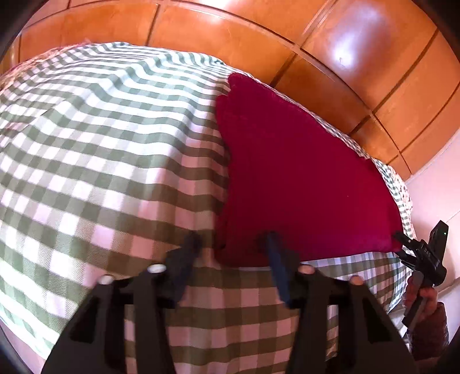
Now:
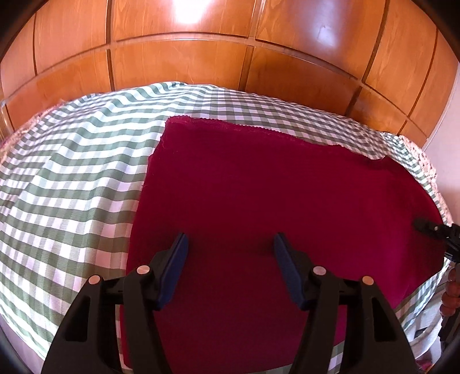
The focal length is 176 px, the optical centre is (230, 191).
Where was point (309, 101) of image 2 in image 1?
[323, 116]
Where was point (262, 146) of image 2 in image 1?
[309, 144]
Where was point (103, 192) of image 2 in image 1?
[170, 140]
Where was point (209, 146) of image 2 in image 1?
[275, 130]
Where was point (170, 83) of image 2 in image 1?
[214, 59]
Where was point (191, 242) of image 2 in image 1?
[279, 206]
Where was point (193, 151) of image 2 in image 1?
[264, 130]
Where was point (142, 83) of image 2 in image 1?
[180, 49]
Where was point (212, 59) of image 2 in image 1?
[257, 51]
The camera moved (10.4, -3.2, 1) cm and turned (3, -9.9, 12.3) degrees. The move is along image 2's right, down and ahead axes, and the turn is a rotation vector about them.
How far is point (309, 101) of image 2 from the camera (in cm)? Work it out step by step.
Same point in image 1: (323, 116)
Lens distortion: too large to triangulate
Depth ≈ 46.6 cm
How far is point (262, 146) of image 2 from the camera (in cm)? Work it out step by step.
Same point in image 1: (309, 144)
Lens distortion: too large to triangulate
Depth ≈ 21.2 cm
